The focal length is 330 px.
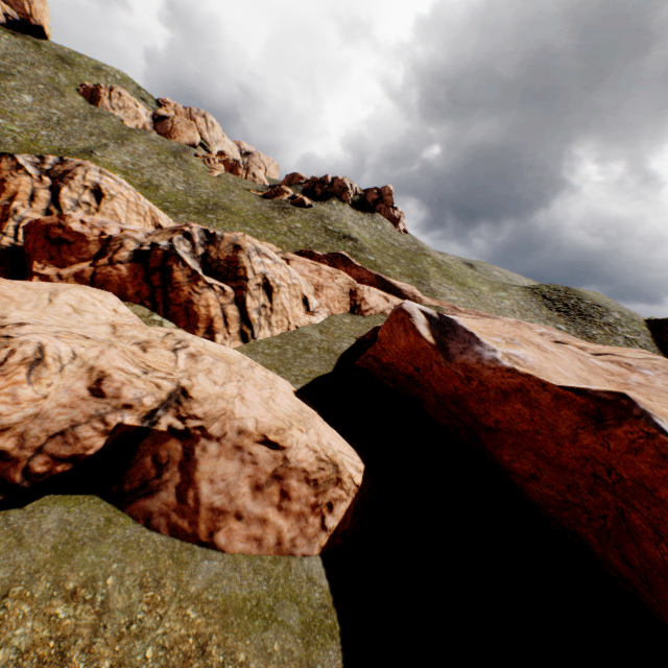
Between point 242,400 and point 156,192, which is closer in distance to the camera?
point 242,400

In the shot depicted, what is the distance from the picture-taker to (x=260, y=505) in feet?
36.3

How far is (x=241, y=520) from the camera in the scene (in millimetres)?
10766

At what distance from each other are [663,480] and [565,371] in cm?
651

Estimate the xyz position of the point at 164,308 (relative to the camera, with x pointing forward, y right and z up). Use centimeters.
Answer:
(2003, -1017, 153)

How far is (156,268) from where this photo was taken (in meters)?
20.5

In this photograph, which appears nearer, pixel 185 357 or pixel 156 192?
pixel 185 357

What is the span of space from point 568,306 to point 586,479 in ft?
148

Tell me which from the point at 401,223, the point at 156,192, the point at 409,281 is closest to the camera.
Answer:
the point at 409,281

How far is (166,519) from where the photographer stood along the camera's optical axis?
1052cm

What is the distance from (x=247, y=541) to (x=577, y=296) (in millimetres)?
57750

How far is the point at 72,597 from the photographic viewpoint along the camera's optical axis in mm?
8398

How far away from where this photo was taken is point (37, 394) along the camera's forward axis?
1043cm

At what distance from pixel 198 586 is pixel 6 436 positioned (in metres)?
6.96

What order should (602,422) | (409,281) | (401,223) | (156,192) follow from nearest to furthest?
(602,422) < (409,281) < (156,192) < (401,223)

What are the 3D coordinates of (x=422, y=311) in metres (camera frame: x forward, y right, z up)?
(18.91, 4.99, 1.27)

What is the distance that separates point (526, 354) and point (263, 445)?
11.9 metres

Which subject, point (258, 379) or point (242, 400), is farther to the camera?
point (258, 379)

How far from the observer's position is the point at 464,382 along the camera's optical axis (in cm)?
1516

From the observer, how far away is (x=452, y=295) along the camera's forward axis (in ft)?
140

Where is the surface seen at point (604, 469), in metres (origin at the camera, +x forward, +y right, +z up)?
(11.20, 9.08, -4.53)

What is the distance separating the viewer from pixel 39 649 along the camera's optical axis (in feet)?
24.5

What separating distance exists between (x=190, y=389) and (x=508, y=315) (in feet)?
138
